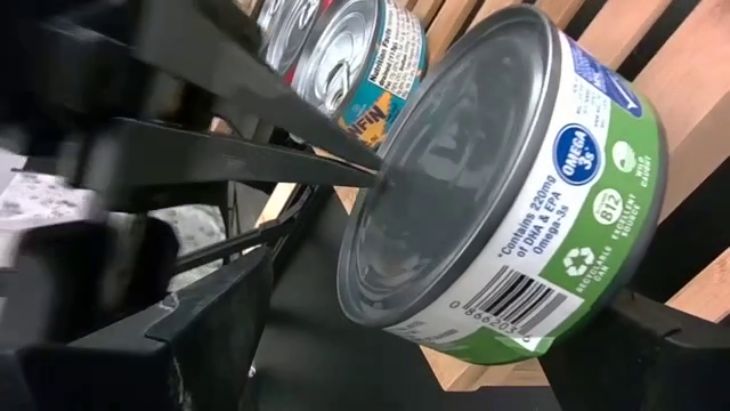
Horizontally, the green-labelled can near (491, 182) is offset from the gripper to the right.
